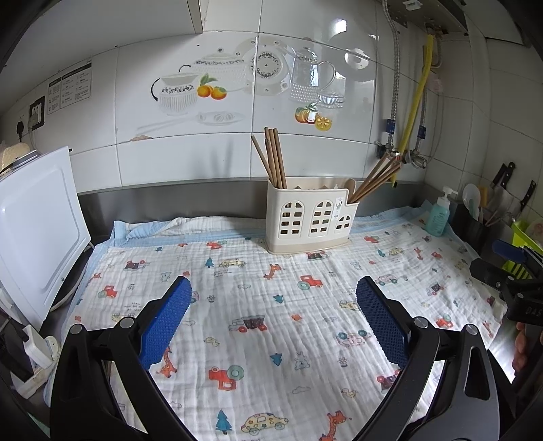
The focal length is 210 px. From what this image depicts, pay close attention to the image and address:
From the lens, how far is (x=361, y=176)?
57.6cm

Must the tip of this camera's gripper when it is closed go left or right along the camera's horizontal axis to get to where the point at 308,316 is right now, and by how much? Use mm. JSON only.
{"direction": "right", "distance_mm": 53}

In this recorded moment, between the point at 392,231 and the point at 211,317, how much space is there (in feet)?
1.692

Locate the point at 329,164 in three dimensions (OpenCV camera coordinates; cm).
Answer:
(14.9, -14.7, 53.5)

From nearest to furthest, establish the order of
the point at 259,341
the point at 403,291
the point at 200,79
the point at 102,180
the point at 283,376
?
the point at 283,376 → the point at 259,341 → the point at 403,291 → the point at 200,79 → the point at 102,180

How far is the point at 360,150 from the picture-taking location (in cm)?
53.4

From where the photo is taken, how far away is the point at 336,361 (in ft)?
0.729

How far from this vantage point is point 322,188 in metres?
0.442

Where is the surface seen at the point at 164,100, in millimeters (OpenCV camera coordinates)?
(-239, -259, 358)

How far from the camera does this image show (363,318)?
11.29 inches

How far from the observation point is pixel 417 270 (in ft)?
1.260

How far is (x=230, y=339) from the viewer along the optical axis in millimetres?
248

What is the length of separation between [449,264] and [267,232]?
482 mm

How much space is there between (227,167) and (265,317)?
340 millimetres

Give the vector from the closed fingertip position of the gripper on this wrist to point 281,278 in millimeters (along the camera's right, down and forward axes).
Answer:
(13, 71, 234)

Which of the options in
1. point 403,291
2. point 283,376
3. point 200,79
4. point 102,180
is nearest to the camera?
point 283,376

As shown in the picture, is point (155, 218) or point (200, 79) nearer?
point (200, 79)

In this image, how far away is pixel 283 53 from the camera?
36.7 cm

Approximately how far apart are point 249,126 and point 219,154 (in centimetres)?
9.4

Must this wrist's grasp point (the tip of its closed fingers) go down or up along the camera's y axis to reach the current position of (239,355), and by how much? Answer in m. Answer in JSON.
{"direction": "down", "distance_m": 0.142}

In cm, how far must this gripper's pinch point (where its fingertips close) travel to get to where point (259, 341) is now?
17.8

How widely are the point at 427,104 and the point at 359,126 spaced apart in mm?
338

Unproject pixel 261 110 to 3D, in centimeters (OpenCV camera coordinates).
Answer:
(-2.9, -24.6, 42.8)

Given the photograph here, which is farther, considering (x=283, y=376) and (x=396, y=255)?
(x=396, y=255)

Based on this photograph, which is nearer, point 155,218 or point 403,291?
point 403,291

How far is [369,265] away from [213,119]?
1.516 ft

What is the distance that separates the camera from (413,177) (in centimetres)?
63.1
